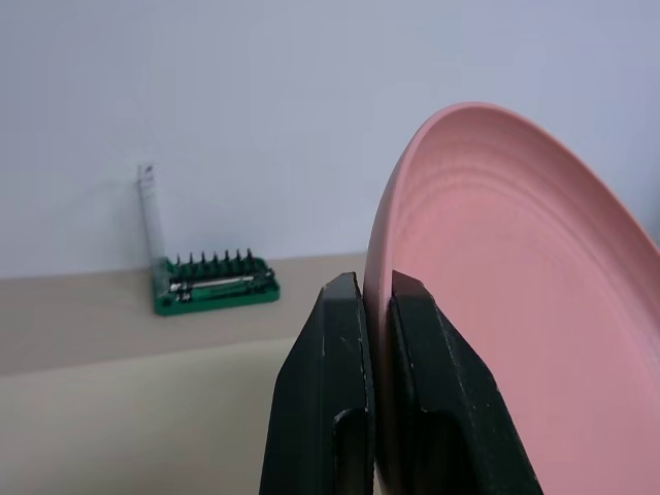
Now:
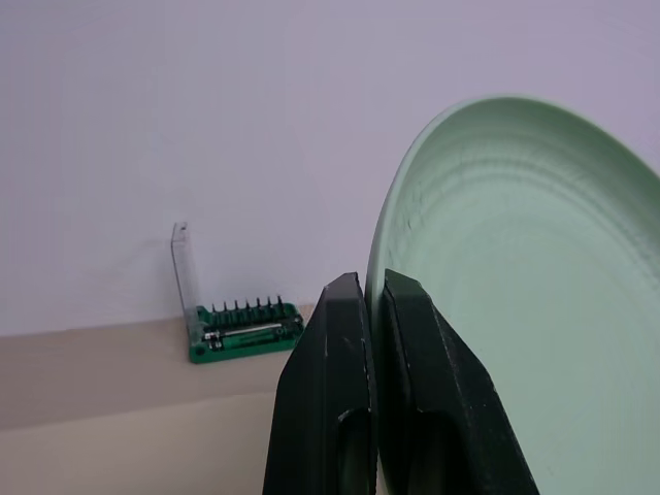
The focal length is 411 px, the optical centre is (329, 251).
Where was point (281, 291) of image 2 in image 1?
[250, 245]
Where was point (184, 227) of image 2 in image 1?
[149, 168]
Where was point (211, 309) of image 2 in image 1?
[176, 261]
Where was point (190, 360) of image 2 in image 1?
[156, 312]
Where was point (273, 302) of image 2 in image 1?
[243, 255]
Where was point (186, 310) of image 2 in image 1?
[152, 260]
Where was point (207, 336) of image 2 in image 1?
[173, 288]
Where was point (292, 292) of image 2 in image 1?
[262, 246]
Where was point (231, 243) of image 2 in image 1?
[200, 191]
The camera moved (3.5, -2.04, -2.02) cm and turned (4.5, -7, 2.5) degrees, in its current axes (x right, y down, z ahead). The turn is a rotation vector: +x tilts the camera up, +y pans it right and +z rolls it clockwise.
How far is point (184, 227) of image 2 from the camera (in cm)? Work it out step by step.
Same point in image 1: (149, 168)
Lens distortion: small
Without the rotation = (149, 168) rotated by (-4.5, 7, -2.5) degrees = (205, 210)
Parallax in x = 205 - 184 = 21 px
Pixels from centre = 205 - 329 = -124 px
Depth = (focal length · move right - pixels from centre · move ahead) / parallax = (411 · 3.5 - (-124) · (-2.02)) / 21 = (1438.5 - 250.48) / 21 = 1188.02 / 21 = 56.6 cm
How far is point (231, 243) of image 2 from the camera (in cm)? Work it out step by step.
Same point in image 1: (200, 191)
Lens distortion: small
Without the rotation = (200, 191) rotated by (-4.5, 7, -2.5) degrees = (252, 229)
Parallax in x = 252 - 231 = 21 px
Pixels from centre = 252 - 329 = -77 px
Depth = (focal length · move right - pixels from centre · move ahead) / parallax = (411 · 3.5 - (-77) · (-2.02)) / 21 = (1438.5 - 155.54) / 21 = 1282.96 / 21 = 61.1 cm
